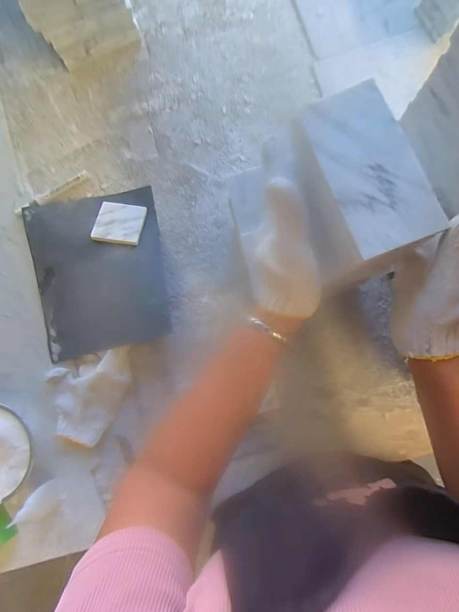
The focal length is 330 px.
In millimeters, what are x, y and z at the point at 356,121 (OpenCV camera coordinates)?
(111, -162, 287)

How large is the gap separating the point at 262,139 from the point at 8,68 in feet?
1.666

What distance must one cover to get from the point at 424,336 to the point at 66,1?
697 mm

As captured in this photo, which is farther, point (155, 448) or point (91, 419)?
point (91, 419)

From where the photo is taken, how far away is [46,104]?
0.612 m

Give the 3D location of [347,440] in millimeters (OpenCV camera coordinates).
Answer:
(183, 209, 510)

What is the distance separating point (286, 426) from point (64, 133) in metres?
0.653

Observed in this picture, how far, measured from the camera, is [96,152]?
598 mm

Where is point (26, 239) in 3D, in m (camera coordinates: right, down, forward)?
(-0.363, -0.118, 0.588)

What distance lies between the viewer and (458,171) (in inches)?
11.37

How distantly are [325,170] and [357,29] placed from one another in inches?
18.18

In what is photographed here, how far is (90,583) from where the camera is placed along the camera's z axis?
0.214 m

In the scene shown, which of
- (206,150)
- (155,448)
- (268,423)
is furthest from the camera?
(206,150)

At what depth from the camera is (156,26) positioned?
0.609 meters

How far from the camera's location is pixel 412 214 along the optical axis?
271mm

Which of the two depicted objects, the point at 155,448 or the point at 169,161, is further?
the point at 169,161

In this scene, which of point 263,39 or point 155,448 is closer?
point 155,448

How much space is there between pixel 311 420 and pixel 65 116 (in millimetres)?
695

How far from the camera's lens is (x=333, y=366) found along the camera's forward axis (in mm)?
512

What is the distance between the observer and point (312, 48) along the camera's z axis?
22.10 inches

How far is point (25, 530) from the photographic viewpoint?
529mm

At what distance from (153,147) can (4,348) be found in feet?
1.457

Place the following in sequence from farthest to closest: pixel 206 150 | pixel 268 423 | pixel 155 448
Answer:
pixel 206 150 > pixel 268 423 > pixel 155 448
